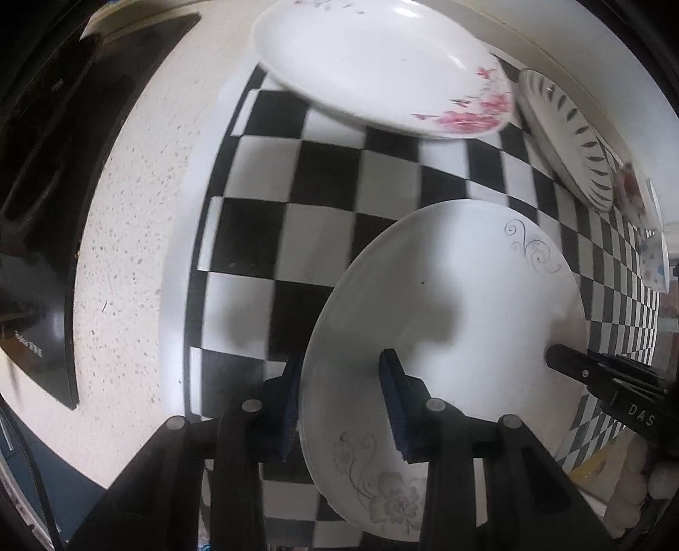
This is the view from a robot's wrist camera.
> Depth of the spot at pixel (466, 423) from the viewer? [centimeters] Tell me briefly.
Depth: 6.3 centimetres.
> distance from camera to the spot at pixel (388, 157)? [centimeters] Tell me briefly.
Close to 17.2 centimetres.
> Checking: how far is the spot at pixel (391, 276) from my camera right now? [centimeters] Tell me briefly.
11.3 centimetres, roughly.
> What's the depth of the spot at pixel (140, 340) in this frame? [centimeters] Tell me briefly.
Depth: 14.4 centimetres.
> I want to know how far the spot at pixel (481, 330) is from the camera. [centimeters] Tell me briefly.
14.4 centimetres or so.
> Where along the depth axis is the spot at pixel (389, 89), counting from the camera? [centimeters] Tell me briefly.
The spot at pixel (389, 89) sits about 17.3 centimetres away.
